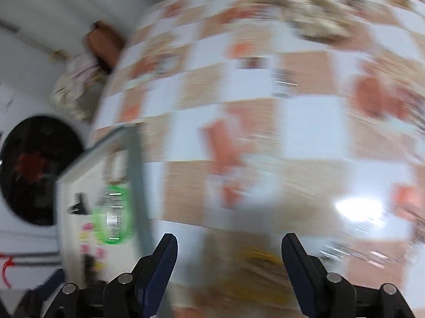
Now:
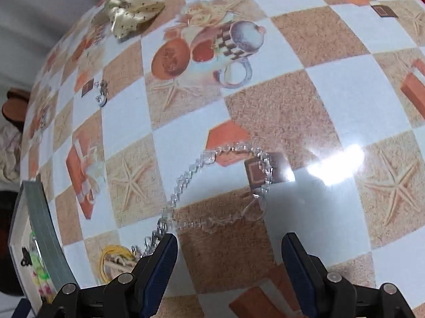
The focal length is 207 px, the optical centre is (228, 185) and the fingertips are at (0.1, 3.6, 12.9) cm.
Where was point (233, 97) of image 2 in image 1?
[419, 168]
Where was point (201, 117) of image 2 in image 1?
[392, 171]
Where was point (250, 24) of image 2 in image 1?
out of view
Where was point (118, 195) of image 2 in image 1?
[292, 203]
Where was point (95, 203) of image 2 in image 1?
[251, 197]
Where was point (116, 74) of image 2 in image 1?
[304, 72]
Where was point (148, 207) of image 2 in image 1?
[326, 228]
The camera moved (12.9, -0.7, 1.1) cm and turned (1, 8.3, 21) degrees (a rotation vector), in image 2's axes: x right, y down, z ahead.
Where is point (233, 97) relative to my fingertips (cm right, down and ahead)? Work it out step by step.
In image 1: (419, 168)
Lens distortion: too large to triangulate
Depth ≈ 13.9 cm
Right of the camera ≈ 0.4 cm
Down from the camera ≈ -6.4 cm
Offset = (right, down, depth) - fingertips = (0.4, -6.4, 13.9) - (0.1, 3.6, 12.9) = (0.3, -10.0, 1.0) cm
Between the fingers? no
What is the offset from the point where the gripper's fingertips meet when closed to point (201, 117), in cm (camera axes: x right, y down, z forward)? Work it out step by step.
In image 1: (392, 171)
Lens distortion: too large to triangulate
Depth ≈ 14.5 cm
Right of the camera ≈ -2.0 cm
Down from the camera ≈ -5.0 cm
Offset = (right, down, depth) - fingertips = (-2.0, -5.0, 14.5) - (0.1, 3.6, 12.9) = (-2.1, -8.6, 1.6) cm
Between the fingers? no
